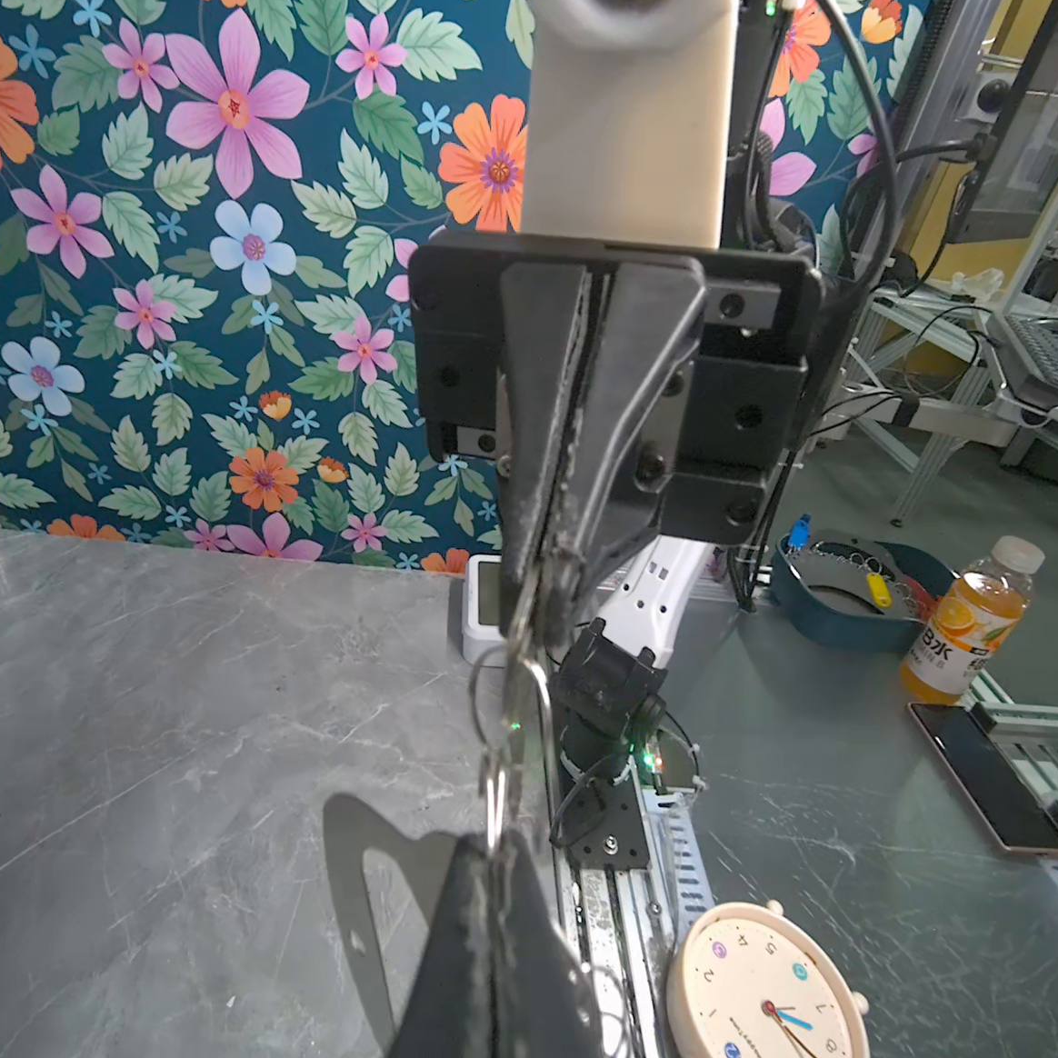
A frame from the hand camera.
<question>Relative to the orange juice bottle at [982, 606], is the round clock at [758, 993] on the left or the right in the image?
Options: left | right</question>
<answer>left</answer>
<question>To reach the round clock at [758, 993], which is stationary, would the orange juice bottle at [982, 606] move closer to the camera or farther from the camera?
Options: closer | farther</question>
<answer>closer</answer>
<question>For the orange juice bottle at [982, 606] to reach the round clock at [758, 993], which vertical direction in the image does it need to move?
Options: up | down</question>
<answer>down</answer>
